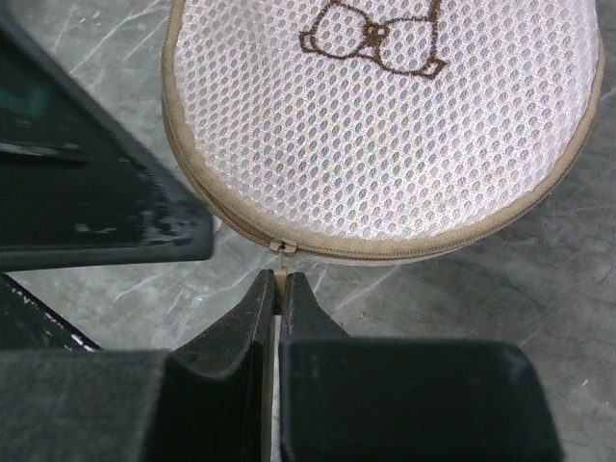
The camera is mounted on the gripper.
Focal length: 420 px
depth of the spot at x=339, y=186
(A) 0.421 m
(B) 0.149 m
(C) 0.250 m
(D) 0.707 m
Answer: (B)
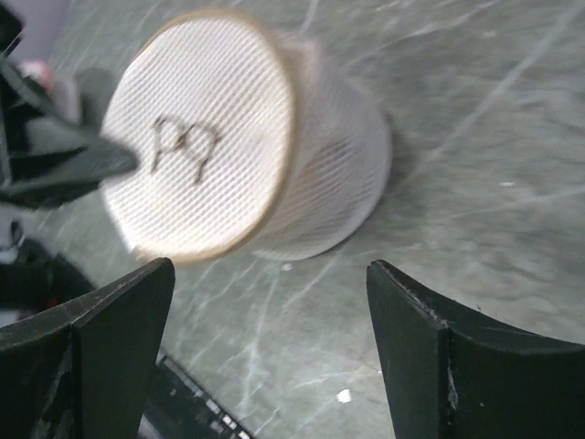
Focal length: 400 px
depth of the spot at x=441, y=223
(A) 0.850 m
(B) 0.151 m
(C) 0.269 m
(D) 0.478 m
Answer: (C)
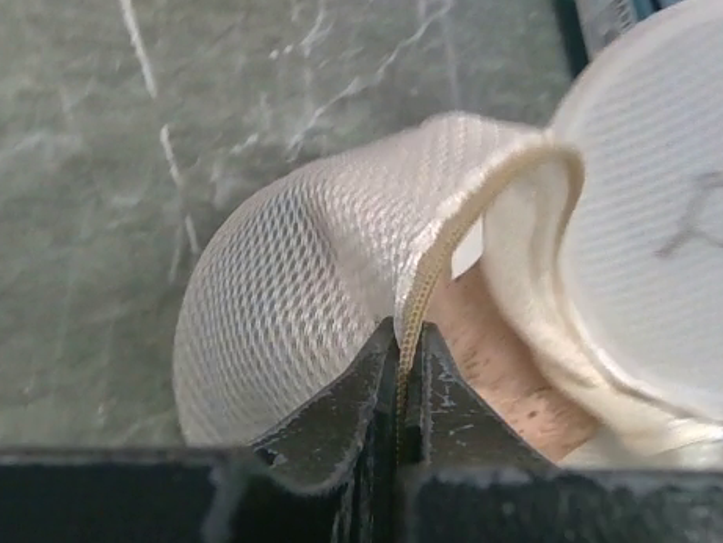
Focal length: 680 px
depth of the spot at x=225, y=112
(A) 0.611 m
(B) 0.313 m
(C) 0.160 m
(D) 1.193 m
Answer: (B)
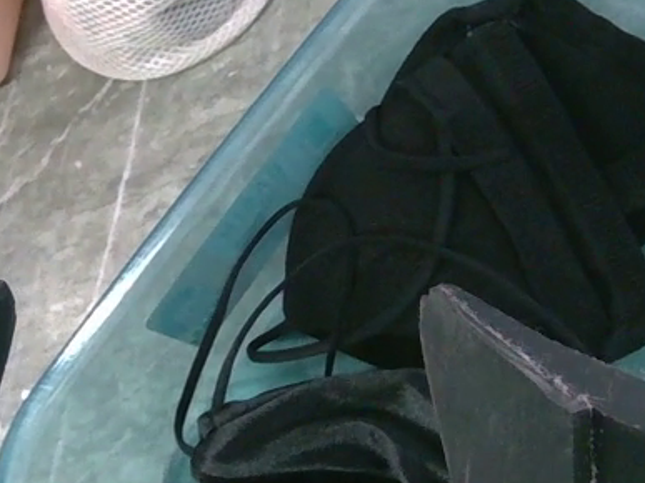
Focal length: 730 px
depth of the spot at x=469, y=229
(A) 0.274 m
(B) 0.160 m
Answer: (A)
